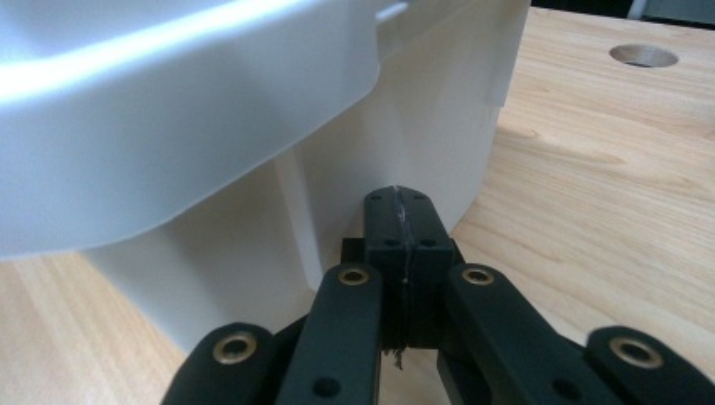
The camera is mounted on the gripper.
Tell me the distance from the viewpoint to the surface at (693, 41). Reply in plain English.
Looks like 32.6 cm.
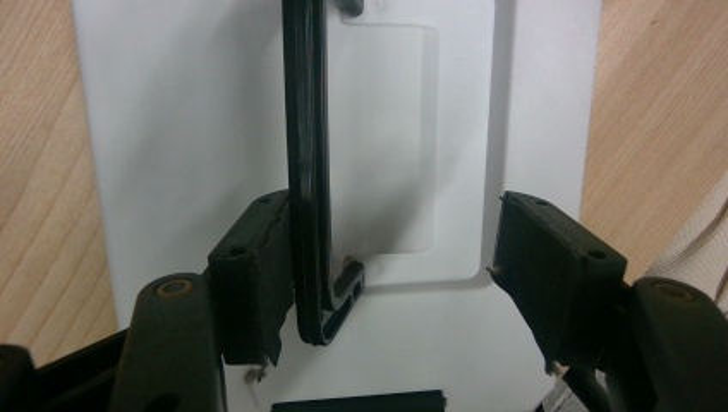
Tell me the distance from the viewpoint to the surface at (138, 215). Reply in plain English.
Looks like 13.6 cm.
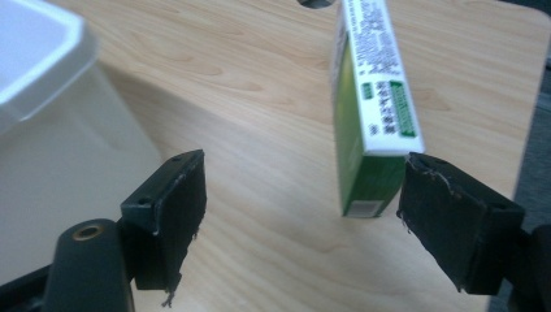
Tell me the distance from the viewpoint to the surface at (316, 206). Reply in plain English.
Looks like 21.5 cm.
